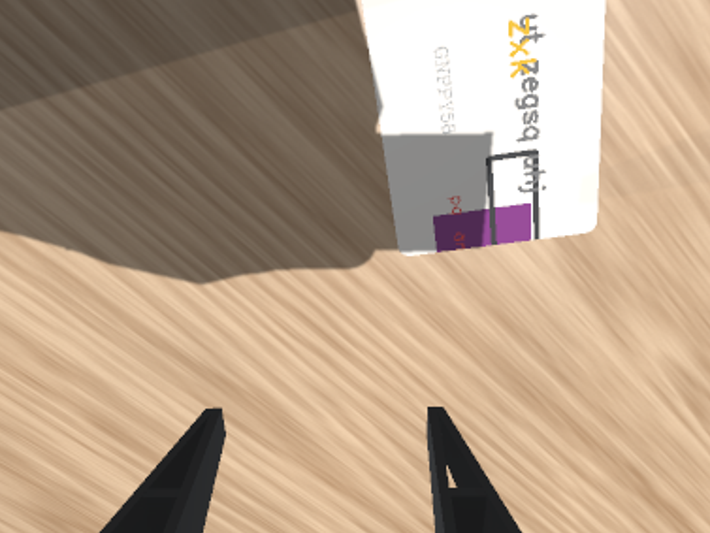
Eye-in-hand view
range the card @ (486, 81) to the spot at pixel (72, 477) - 19.5cm
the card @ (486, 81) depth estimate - 15.6cm
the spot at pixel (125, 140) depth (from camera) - 16.7cm
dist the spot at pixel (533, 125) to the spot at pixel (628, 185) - 3.2cm
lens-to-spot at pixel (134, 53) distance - 15.7cm
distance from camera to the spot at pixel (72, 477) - 23.1cm
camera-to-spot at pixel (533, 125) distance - 16.1cm
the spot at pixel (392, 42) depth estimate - 15.3cm
